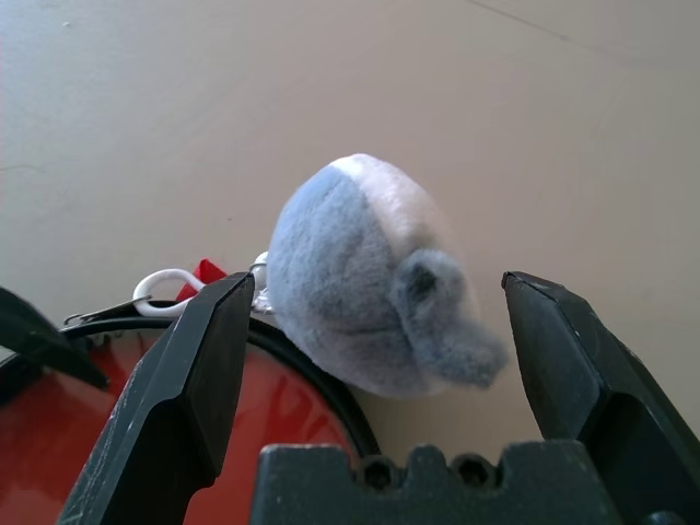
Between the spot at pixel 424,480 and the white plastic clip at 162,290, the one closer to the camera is the spot at pixel 424,480.
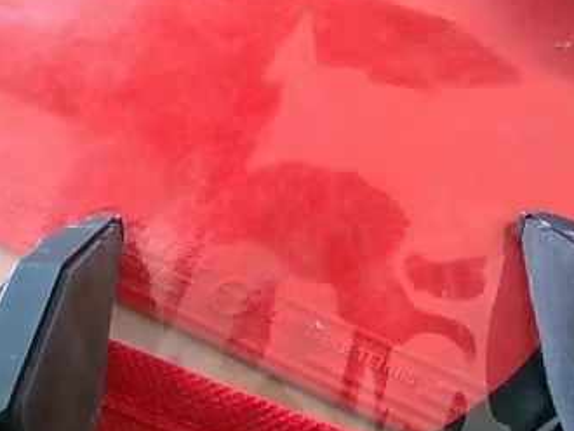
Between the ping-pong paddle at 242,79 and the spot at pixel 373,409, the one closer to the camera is the spot at pixel 373,409.
